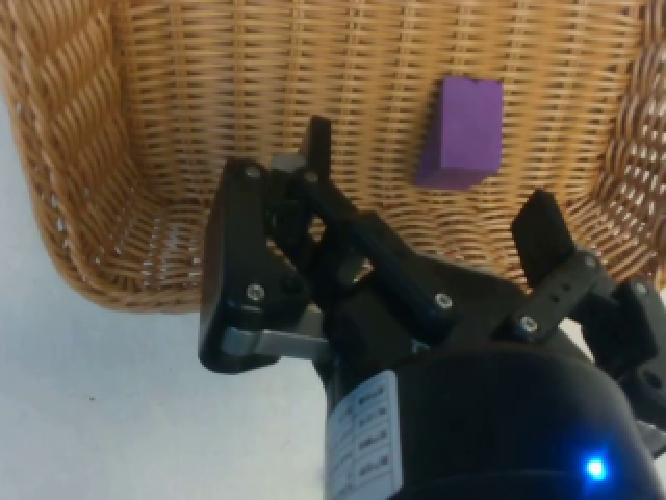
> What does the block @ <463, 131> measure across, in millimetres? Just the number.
35
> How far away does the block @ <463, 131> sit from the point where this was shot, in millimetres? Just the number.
289
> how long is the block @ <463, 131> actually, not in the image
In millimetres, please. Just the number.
54
